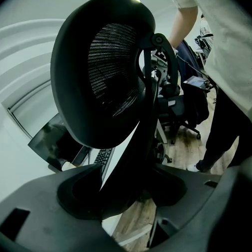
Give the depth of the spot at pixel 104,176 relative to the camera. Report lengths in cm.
37.0 cm.
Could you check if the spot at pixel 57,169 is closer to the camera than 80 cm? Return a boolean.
True
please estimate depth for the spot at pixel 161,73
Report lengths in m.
0.255 m.
